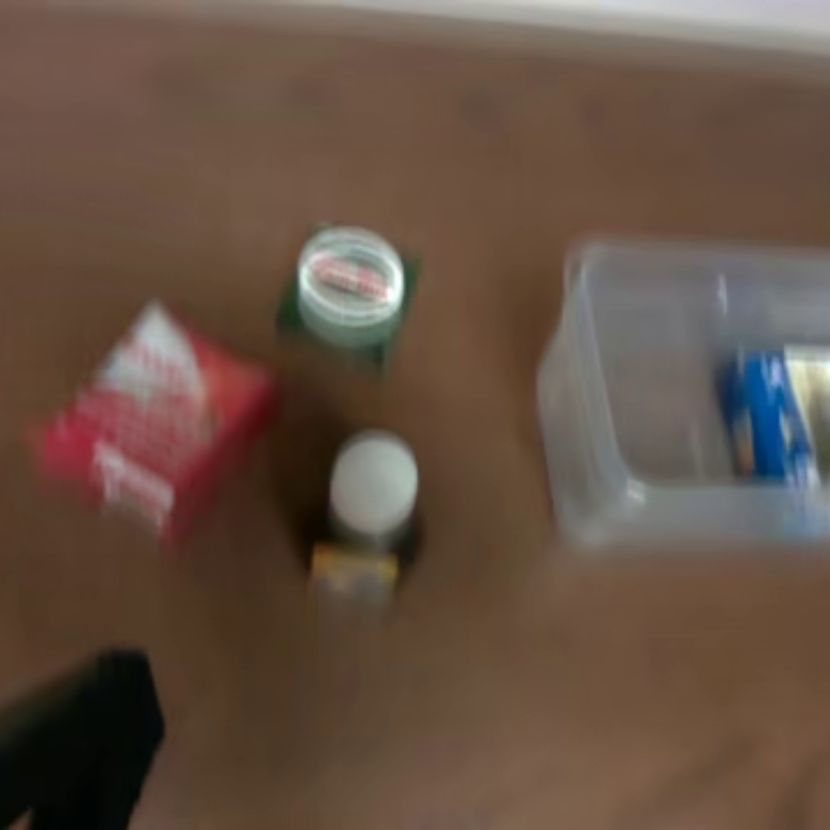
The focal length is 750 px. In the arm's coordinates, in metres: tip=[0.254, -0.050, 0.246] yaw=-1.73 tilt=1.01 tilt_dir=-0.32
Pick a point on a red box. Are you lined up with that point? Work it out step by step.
Red box: at (153, 434)
Spot straight below the gripper: (336, 801)
Offset right in the picture: about -0.099 m
Offset up in the picture: about 0.140 m
Picture right, in the arm's axes = (cos(yaw), sin(yaw)) = (cos(-1.73), sin(-1.73)) = (-0.159, -0.987)
Picture up, in the arm's axes = (-sin(yaw), cos(yaw)) = (0.987, -0.159)
Move = offset right * picture right + offset up * picture up = -0.099 * (-0.159, -0.987) + 0.140 * (0.987, -0.159) = (0.154, 0.075) m
Goal = tip + move = (0.254, -0.050) + (0.154, 0.075) = (0.408, 0.025) m
Distance to move = sqrt(0.154^2 + 0.075^2) = 0.171 m
Lined up (within 0.02 m)? 0.171 >= 0.02, so no
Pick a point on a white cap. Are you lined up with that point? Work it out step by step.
White cap: at (374, 480)
Spot straight below the gripper: (336, 801)
Offset right in the picture: about -0.006 m (measured in the arm's xy plane; from this camera angle, the point appears right of the landing spot)
Offset up in the picture: about 0.096 m
Picture right, in the arm's axes = (cos(yaw), sin(yaw)) = (cos(-1.73), sin(-1.73)) = (-0.159, -0.987)
Picture up, in the arm's axes = (-sin(yaw), cos(yaw)) = (0.987, -0.159)
Move = offset right * picture right + offset up * picture up = -0.006 * (-0.159, -0.987) + 0.096 * (0.987, -0.159) = (0.096, -0.009) m
Goal = tip + move = (0.254, -0.050) + (0.096, -0.009) = (0.350, -0.059) m
Distance to move = sqrt(0.096^2 + (-0.009)^2) = 0.096 m
Lined up (within 0.02 m)? 0.096 >= 0.02, so no
